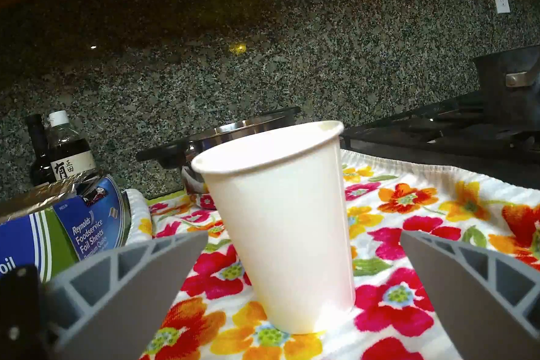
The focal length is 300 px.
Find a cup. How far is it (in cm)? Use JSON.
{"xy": [274, 182], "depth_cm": 12.9}
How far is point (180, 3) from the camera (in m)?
0.56
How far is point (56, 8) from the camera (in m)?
0.48
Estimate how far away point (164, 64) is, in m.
0.56
